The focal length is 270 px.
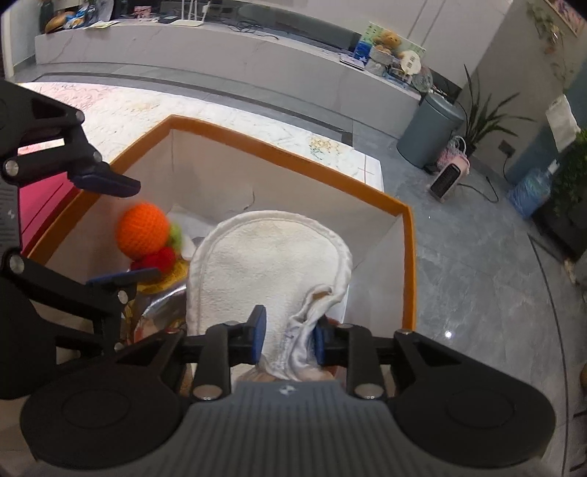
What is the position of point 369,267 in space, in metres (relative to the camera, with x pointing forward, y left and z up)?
(0.231, -0.068, -0.017)

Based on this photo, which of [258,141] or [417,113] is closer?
[258,141]

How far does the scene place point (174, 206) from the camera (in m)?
0.262

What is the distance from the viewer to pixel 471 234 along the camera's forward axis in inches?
45.03

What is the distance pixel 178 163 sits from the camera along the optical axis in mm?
219

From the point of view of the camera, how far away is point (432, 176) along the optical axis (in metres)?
1.342

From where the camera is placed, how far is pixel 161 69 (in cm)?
131.9

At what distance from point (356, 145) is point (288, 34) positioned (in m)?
0.845

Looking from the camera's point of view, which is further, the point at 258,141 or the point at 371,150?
the point at 371,150

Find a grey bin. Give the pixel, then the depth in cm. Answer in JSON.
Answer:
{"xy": [429, 132], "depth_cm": 117.4}

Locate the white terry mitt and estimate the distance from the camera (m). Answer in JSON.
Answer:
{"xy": [264, 264], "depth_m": 0.151}

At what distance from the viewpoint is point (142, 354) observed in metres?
0.071

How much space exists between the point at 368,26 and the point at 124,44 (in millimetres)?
1520

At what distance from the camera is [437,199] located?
1214 mm

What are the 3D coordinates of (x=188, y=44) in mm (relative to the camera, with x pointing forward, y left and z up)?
(1196, 590, 1179)

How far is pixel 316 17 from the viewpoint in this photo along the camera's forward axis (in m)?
1.168

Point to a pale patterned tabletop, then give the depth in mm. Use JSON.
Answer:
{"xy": [235, 117], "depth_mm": 403}

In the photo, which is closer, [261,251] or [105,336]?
[105,336]

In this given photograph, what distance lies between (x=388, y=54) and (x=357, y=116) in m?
0.427

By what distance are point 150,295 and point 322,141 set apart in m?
0.366
